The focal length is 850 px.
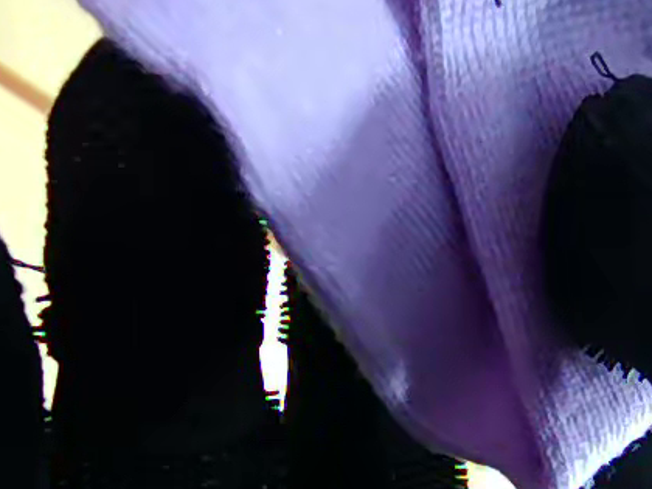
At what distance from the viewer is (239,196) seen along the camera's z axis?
0.083 m

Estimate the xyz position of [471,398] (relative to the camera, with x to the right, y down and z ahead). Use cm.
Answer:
(1.6, 1.7, 9.1)

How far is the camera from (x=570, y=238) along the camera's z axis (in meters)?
0.081

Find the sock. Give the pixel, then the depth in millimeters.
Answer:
(464,64), 86 millimeters

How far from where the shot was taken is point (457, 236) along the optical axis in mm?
90

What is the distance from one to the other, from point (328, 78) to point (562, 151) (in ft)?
0.079

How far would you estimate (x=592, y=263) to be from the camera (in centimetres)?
7.7

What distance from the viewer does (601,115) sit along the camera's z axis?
0.263 feet

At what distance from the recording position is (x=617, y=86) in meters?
0.083

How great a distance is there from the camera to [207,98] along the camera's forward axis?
0.262 ft

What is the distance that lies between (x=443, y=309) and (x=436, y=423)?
1.2 cm

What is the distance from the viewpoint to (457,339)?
0.091m

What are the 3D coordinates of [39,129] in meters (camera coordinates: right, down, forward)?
(-0.166, -0.065, 0.515)

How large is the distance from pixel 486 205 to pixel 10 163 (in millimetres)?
467
